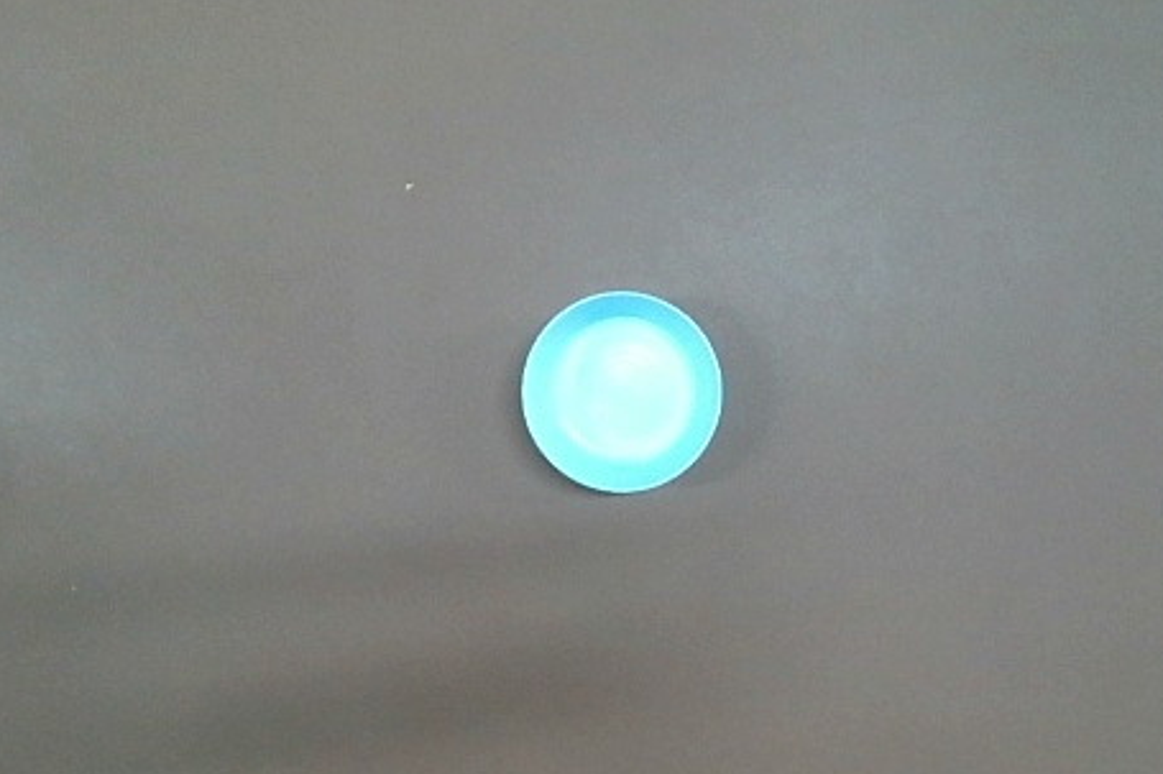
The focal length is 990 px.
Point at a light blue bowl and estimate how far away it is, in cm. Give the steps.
Position in the image: (619, 381)
Opposite edges: (522, 392), (722, 392)
Size in the image = 722 - 522 = 200 px
Actual size ≈ 12.2 cm
Distance = focal length · actual size / size in the image = 990 · 12.2 / 200 = 60.4 cm
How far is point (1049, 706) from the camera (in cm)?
66.2
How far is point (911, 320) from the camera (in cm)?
62.8
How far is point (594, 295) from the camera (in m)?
0.630
